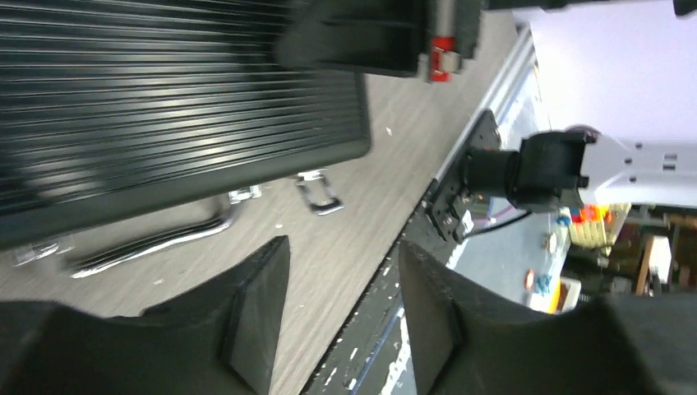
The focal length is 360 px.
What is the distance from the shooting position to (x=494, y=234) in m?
0.582

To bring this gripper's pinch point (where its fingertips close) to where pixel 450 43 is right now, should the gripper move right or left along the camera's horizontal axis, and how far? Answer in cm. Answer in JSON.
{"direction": "right", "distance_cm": 4.7}

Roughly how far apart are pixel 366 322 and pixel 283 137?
242 mm

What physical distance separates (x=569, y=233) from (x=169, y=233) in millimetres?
939

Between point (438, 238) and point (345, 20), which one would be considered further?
point (438, 238)

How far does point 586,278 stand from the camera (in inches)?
121.70

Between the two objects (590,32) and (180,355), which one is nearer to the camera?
(180,355)

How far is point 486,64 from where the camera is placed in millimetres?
513

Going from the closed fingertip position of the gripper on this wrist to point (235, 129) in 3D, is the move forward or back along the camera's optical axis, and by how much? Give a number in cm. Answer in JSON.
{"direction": "forward", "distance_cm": 4.0}

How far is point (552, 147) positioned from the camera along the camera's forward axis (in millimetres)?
380

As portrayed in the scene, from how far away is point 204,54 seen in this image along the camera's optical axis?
17.4 centimetres

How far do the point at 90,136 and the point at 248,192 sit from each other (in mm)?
100

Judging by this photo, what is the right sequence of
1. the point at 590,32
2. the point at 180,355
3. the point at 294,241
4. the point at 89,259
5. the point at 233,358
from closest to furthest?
the point at 180,355 → the point at 233,358 → the point at 89,259 → the point at 294,241 → the point at 590,32

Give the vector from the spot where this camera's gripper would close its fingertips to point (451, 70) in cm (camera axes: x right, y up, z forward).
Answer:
(4.9, 7.5, 0.7)

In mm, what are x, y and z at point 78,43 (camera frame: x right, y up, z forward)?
(-107, 62, 140)

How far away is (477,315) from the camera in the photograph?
64mm

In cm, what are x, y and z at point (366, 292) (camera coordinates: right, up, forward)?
(1.9, -9.9, 37.4)

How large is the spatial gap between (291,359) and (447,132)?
0.321 metres

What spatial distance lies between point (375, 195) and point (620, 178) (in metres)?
0.235

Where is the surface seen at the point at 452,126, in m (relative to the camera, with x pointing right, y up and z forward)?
(0.135, 0.094, 0.461)

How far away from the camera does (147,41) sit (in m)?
0.156

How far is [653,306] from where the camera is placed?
0.034 m

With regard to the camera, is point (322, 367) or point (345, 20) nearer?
point (345, 20)

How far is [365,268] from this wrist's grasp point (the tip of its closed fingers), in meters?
0.227

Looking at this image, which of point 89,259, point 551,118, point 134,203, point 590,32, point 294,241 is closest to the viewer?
point 134,203

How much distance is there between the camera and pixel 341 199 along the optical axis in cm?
33.4

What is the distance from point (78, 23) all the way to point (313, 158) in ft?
0.429
